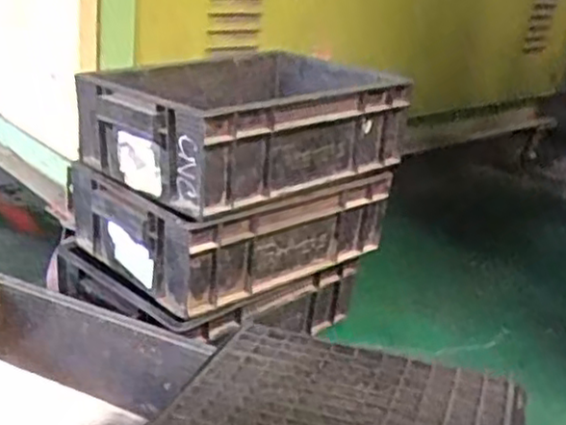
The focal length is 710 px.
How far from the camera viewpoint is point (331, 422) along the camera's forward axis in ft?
1.556

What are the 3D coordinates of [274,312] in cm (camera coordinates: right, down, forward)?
(-1.0, 12.6, 90.0)

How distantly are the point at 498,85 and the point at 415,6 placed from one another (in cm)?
37.7

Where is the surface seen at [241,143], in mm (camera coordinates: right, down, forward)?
(-43, -71, 734)

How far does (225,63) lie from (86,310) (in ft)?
1.331

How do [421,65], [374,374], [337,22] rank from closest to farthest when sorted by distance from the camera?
[374,374] → [337,22] → [421,65]

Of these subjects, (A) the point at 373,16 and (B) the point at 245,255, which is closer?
(B) the point at 245,255

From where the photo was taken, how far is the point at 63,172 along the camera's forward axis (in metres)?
0.955

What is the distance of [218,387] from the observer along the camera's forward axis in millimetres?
511

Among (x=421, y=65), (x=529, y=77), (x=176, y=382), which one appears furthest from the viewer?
(x=529, y=77)

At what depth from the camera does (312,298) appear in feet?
3.099

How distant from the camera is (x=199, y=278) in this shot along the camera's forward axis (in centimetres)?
76.8

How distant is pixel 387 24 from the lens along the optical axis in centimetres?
125.1

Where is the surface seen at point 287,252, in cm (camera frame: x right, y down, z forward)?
(0.5, 4.7, 84.7)

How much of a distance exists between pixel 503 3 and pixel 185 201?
1.005 meters

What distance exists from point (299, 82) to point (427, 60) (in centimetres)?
39.4

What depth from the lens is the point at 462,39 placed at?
4.623ft

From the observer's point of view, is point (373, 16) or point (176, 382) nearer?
point (176, 382)

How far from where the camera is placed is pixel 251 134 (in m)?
0.741

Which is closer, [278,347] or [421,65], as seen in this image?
[278,347]

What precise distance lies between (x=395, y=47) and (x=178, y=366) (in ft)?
2.573

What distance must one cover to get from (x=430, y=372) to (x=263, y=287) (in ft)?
1.082

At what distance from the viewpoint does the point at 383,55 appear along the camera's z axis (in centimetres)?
127.9
